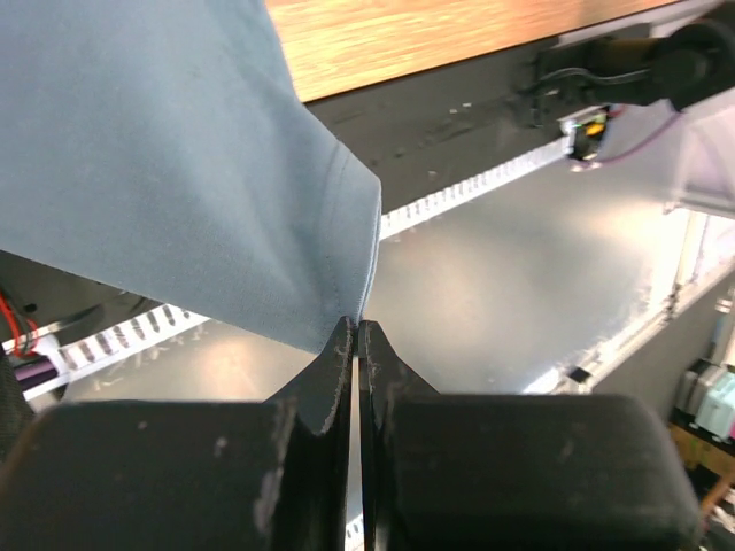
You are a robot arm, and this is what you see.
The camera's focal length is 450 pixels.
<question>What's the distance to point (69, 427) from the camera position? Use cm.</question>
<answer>3.3 centimeters</answer>
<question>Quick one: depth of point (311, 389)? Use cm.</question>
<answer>9.0 centimeters</answer>
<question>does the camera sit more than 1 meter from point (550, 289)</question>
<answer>no</answer>
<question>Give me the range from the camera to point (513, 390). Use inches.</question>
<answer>25.3 inches</answer>
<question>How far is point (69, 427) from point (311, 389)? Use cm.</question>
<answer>6.0 centimeters</answer>
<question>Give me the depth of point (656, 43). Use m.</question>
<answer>0.410 meters</answer>
